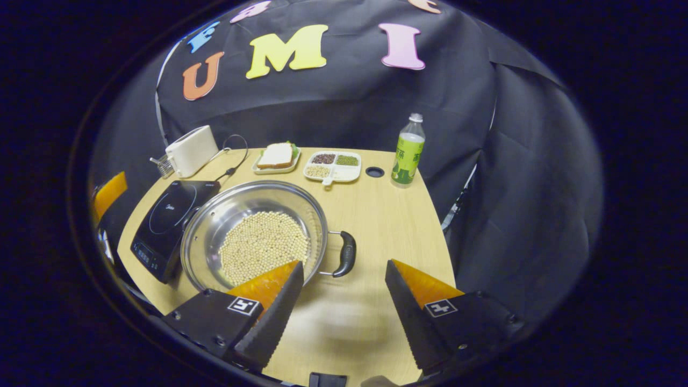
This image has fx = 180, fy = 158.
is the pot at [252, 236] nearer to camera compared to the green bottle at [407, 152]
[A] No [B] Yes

[B] Yes

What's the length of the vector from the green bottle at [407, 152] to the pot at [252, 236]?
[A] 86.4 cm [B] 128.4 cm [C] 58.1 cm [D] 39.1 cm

[D] 39.1 cm

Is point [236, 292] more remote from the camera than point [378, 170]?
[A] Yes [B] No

[B] No

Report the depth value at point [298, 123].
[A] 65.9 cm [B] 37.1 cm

[A] 65.9 cm

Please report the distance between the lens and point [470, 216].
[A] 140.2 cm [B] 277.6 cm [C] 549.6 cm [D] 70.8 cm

[D] 70.8 cm

